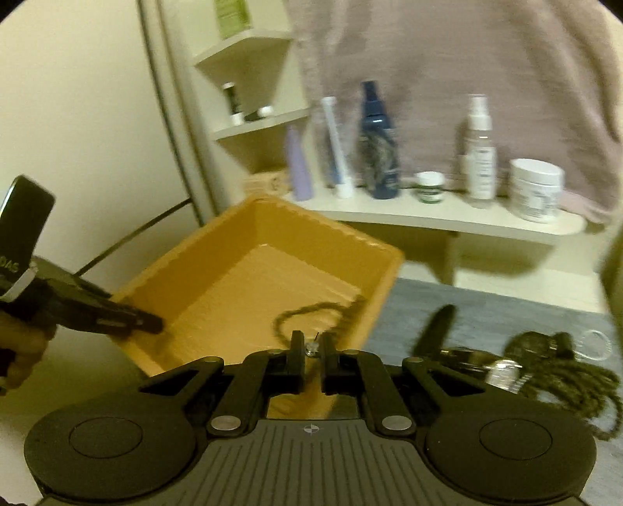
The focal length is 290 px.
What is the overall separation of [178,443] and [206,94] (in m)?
0.46

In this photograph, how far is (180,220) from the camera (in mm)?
561

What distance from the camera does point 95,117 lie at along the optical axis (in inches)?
13.99

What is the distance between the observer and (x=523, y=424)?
0.05 meters

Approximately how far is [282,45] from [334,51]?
0.09 meters

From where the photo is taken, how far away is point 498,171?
0.28 m

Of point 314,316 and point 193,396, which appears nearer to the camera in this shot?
point 193,396

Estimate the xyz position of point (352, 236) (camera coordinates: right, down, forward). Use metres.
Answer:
(0.050, -0.039, 0.342)

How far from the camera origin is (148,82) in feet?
1.36

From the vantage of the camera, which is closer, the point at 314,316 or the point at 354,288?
the point at 314,316

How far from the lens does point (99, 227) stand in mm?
416

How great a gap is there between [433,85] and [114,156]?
0.52m

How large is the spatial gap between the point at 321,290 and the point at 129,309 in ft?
0.72

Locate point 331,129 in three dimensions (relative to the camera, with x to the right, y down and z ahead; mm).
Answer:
(27, -174, 335)

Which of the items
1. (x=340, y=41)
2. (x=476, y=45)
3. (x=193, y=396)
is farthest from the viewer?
(x=340, y=41)

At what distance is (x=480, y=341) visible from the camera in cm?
25.5

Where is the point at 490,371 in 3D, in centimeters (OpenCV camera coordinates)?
(15.2, 8.6, 20.0)

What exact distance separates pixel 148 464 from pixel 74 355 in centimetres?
55.3

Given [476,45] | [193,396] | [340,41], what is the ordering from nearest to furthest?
1. [193,396]
2. [476,45]
3. [340,41]

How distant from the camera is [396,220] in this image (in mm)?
316

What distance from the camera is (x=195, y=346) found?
0.28 meters

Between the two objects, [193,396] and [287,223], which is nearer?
[193,396]

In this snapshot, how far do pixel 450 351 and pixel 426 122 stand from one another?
0.27 metres
